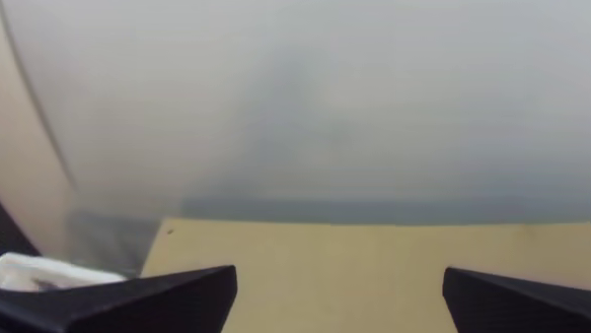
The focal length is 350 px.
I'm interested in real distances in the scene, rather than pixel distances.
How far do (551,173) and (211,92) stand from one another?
2.046 feet

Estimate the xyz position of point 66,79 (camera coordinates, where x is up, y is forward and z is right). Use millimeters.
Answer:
(173, 562, -452)

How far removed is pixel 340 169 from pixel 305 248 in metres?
0.17

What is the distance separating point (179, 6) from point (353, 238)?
16.56 inches

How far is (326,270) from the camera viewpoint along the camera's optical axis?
17.60 inches

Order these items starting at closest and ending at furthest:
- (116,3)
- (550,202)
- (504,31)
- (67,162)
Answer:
(504,31) → (116,3) → (550,202) → (67,162)

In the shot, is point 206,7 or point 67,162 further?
point 67,162

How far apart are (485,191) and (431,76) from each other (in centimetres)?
26.2

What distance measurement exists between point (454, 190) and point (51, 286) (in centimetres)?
77.4

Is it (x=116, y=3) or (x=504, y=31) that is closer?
(x=504, y=31)

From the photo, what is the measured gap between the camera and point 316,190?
25.17 inches

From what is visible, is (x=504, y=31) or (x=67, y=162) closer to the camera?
(x=504, y=31)

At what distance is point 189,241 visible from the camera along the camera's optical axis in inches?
20.23

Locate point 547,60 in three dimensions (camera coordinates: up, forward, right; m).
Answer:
(0.166, 0.404, 0.368)

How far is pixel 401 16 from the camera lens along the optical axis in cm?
41.9

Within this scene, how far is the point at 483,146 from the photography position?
0.52 m

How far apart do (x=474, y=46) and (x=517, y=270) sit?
32.2cm

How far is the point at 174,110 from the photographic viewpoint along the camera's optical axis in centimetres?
57.4

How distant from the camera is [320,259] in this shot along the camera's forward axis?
462 mm

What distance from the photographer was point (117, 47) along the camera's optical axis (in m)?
0.51

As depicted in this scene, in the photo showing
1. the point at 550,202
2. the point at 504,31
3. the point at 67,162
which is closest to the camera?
the point at 504,31

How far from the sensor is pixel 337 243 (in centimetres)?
48.1

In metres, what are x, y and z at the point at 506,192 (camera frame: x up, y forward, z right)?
(-0.045, 0.572, 0.395)
